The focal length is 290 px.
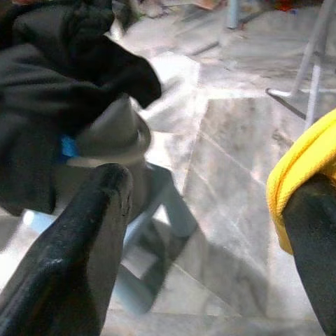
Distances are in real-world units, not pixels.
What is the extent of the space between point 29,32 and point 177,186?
0.663 meters

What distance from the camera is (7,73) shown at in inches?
16.02

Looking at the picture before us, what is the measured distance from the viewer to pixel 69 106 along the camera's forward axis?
0.390m

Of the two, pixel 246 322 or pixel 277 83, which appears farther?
pixel 277 83

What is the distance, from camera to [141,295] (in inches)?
27.83

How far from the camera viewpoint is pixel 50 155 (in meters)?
0.377

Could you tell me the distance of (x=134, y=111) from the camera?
1.674ft

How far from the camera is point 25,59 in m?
0.422

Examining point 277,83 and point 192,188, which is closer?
point 192,188

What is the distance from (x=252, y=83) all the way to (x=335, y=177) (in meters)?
1.272

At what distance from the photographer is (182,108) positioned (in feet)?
4.017

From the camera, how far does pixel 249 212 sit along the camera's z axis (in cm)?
87.0

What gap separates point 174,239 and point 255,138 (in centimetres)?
49.0

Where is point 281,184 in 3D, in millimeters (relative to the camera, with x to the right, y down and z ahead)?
(36, 5, 87)

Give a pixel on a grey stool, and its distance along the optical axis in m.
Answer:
[111,149], 0.459 m

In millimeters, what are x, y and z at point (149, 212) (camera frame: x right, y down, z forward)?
(-40, 100, 642)

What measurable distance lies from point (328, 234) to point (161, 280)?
31.30 inches

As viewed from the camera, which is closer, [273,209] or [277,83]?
[273,209]
